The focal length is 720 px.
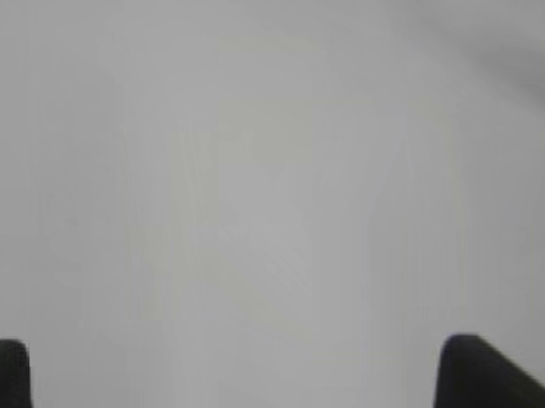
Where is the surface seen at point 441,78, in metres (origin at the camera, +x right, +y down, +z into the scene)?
(0.126, -0.094, 0.552)

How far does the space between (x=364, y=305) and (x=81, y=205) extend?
0.185 meters

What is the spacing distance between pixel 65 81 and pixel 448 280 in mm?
304

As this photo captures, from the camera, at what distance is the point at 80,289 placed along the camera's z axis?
41.4 cm

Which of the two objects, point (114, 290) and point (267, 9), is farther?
point (267, 9)

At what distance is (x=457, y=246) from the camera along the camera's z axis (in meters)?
0.451

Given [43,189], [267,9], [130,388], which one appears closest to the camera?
[130,388]

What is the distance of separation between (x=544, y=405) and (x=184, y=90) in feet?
1.493

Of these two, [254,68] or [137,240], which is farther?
[254,68]

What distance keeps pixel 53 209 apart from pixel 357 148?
206 mm

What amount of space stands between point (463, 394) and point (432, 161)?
0.399m

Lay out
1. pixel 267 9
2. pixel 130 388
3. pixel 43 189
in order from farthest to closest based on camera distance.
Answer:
1. pixel 267 9
2. pixel 43 189
3. pixel 130 388

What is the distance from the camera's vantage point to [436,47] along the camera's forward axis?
0.575m

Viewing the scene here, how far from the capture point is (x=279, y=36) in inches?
22.66

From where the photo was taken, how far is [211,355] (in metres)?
0.394

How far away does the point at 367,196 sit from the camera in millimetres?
472

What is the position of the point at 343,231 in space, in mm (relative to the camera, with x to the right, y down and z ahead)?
(44, 17, 453)

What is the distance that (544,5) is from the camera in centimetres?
62.0

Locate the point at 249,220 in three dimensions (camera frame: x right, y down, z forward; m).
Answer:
(-0.014, 0.010, 0.454)

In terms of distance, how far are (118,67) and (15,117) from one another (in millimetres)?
87

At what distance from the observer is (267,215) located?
0.458 m

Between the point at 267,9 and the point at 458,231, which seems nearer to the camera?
the point at 458,231

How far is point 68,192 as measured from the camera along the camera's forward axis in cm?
46.0
